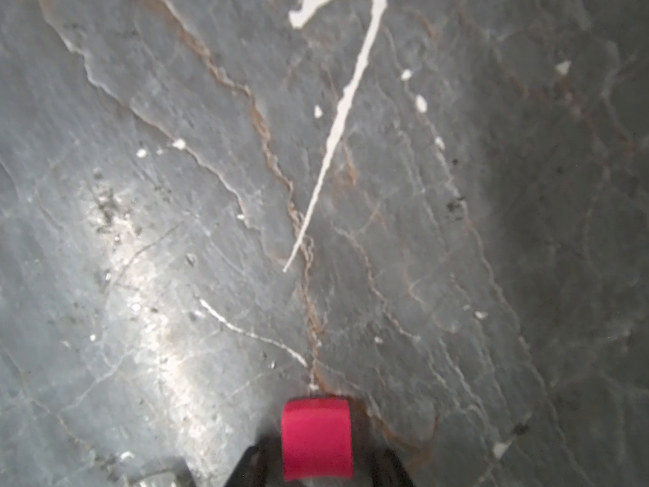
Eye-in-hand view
the pink usb cap - width:
18 mm
the pink usb cap camera range:
89 mm
